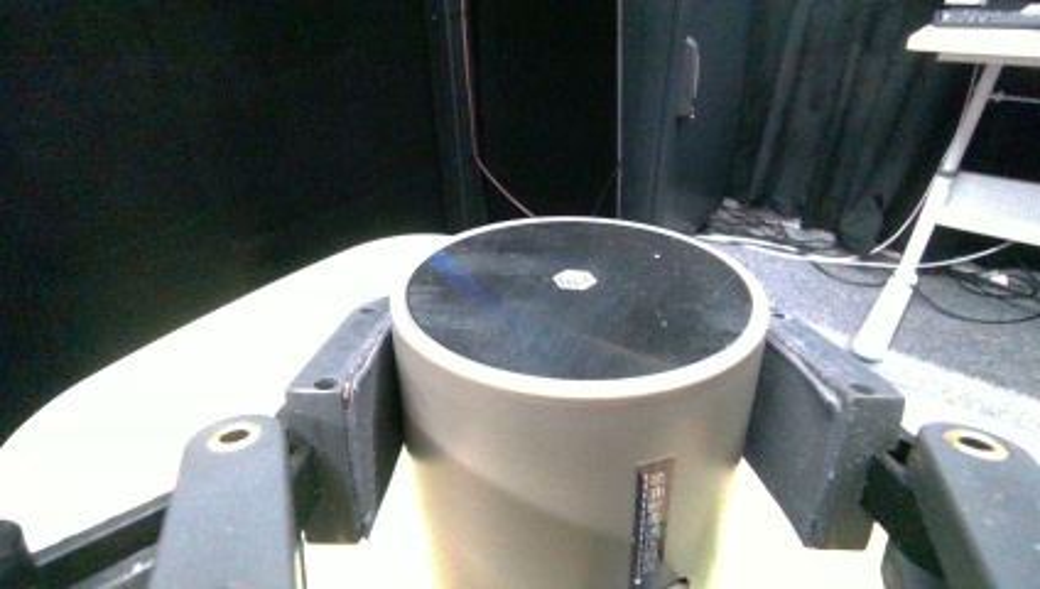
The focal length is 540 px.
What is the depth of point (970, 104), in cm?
127.1
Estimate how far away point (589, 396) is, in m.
0.065
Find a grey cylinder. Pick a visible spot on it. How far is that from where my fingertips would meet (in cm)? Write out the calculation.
Where the fingertips would meet: at (561, 325), depth ≈ 11.2 cm
Grey cylinder: at (577, 406), depth ≈ 6.5 cm
Ahead = object depth - fingertip depth = 6.5 - 11.2 = -4.7 cm
Right of the fingertips ≈ -0.2 cm
Down from the fingertips ≈ 0.7 cm
Distance = √(ahead² + right² + down²) = √((-4.7)² + (-0.2)² + 0.7²) = 4.8 cm
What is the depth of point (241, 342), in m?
0.266
